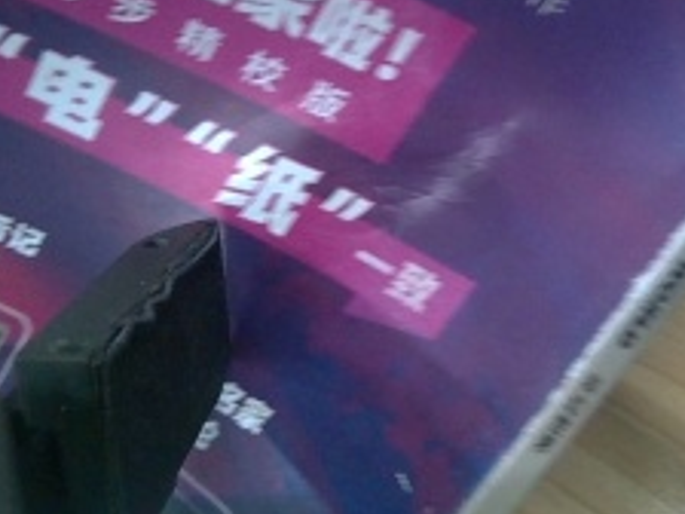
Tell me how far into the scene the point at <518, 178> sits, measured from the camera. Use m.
0.106 m or so.

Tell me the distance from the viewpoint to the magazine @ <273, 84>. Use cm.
Close to 11.4 cm.

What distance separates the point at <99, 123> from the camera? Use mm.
It's roughly 118 mm from the lens.

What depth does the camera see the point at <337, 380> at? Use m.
About 0.101 m.

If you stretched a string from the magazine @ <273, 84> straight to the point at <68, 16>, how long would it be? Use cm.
Approximately 3.6 cm.

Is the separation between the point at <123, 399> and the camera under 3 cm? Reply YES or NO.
NO

